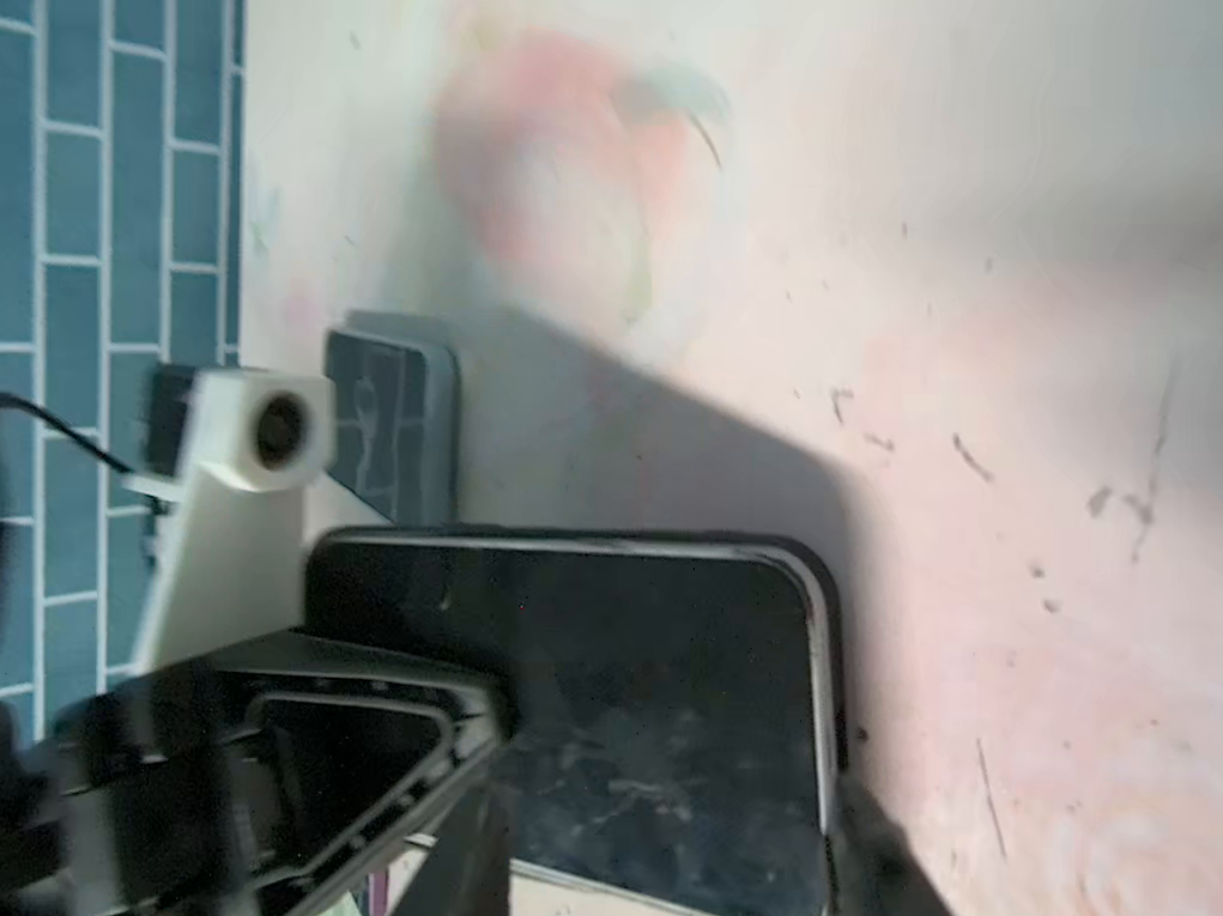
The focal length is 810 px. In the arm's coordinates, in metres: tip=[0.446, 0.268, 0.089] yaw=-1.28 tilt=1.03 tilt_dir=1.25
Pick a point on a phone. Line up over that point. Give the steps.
Phone: pixel (666, 729)
Where the gripper would land: (1005, 684)
Offset right in the image ≈ -0.062 m
Offset up in the image ≈ -0.020 m
Image right, in the arm's axes = (cos(yaw), sin(yaw)) = (cos(-1.28), sin(-1.28)) = (0.287, -0.958)
Image up, in the arm's axes = (-sin(yaw), cos(yaw)) = (0.958, 0.287)
Move = offset right × image right + offset up × image up = -0.062 × (0.287, -0.958) + (-0.020) × (0.958, 0.287) = (-0.037, 0.054) m
Goal = tip + move = (0.446, 0.268) + (-0.037, 0.054) = (0.409, 0.322) m
Distance to move = √((-0.037)² + 0.054²) = 0.065 m
Already lined up (within 0.02 m)? 0.065 ≥ 0.02, so no
